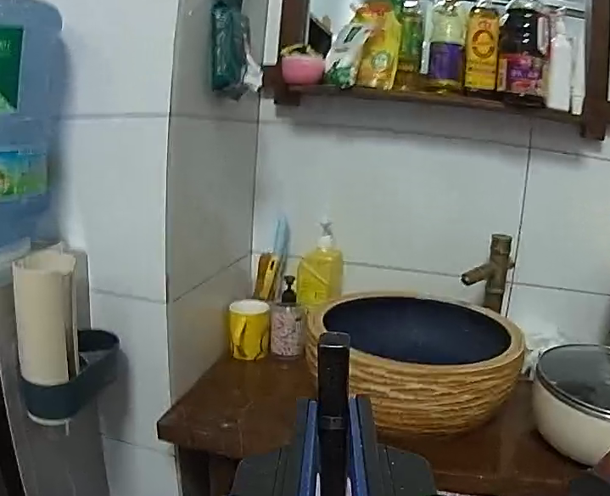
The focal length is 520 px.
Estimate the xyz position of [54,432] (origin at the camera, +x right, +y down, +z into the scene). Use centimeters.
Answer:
(-39.7, 28.3, 71.4)

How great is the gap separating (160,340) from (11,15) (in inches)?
22.28

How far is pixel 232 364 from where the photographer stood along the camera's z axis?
1018 millimetres

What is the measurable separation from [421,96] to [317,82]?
0.681 ft

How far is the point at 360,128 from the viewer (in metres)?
1.092

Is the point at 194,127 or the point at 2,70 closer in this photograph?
the point at 2,70

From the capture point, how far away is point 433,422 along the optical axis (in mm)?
729

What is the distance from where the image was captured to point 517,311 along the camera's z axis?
107.7cm

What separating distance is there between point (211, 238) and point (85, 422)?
16.57 inches

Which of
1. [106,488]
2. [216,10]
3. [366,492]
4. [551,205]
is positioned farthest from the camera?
[551,205]

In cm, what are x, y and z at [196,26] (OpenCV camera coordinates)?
(-17.9, -35.9, 78.0)

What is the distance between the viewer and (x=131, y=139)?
2.560 ft

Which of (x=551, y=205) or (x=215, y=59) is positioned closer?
(x=215, y=59)

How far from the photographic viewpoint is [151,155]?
77.8 cm

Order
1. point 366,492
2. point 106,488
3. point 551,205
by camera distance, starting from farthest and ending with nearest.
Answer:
1. point 551,205
2. point 106,488
3. point 366,492

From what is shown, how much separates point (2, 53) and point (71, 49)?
18.7cm

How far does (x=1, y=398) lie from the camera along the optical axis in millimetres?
635

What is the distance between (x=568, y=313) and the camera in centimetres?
105.1

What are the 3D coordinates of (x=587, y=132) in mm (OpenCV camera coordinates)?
(575, -246, 939)

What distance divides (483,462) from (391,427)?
0.154 metres

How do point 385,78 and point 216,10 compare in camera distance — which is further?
point 385,78

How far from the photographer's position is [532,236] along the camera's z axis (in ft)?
3.422

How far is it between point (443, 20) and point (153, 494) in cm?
109.5
